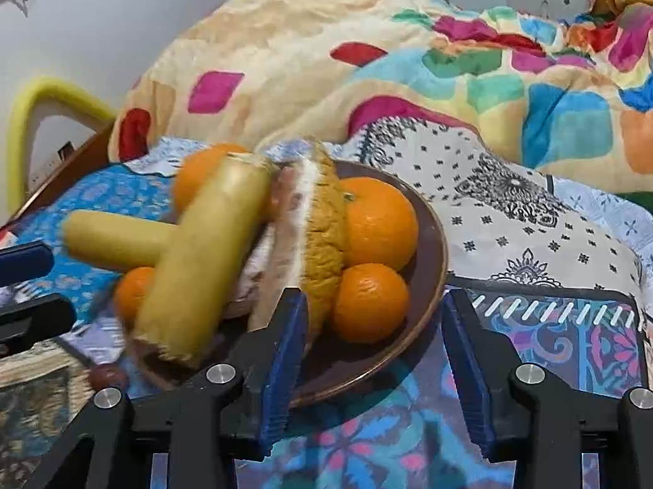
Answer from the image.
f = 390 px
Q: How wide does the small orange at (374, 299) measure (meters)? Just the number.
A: 0.031
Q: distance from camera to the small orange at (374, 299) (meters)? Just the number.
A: 0.156
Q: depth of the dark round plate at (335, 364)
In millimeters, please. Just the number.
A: 163
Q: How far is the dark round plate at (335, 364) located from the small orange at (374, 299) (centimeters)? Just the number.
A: 3.7
